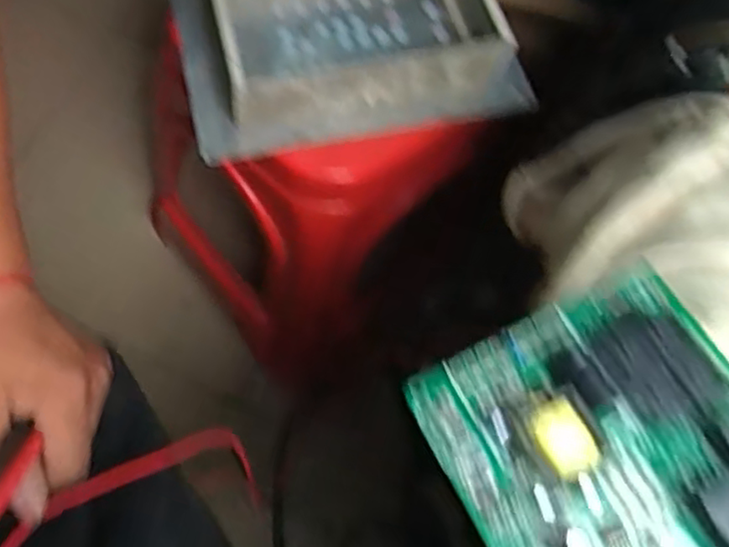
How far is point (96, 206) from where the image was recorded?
1.045 meters

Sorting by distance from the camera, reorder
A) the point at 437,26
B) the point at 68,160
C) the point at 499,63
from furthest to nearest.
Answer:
the point at 68,160
the point at 437,26
the point at 499,63

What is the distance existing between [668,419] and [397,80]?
370 mm

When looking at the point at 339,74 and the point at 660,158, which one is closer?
the point at 660,158

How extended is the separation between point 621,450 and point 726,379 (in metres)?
0.047

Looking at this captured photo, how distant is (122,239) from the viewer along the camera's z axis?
1028mm

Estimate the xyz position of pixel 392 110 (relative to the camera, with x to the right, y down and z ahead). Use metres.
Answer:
(0.023, -0.148, 0.602)

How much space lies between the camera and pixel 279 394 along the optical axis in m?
0.953

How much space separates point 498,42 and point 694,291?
11.39 inches

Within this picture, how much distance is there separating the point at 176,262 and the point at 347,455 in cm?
37.0

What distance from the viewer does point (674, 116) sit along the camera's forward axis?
38.8 cm

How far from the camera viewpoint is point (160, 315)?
1001 millimetres

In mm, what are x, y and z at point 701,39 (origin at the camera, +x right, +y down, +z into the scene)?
(202, -145, 430)

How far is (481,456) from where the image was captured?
28.6 centimetres

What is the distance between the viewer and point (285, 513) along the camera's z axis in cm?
90.5

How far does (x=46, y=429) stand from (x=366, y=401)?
598 mm

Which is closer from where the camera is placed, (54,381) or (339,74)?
(54,381)

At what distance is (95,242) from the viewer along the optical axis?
3.404ft

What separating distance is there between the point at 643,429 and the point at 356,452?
65.0 cm

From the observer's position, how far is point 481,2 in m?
0.572

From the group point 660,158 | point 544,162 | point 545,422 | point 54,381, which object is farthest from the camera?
point 544,162

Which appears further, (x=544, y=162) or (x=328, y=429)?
(x=328, y=429)

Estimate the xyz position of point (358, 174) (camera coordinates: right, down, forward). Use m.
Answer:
(-0.007, -0.087, 0.578)
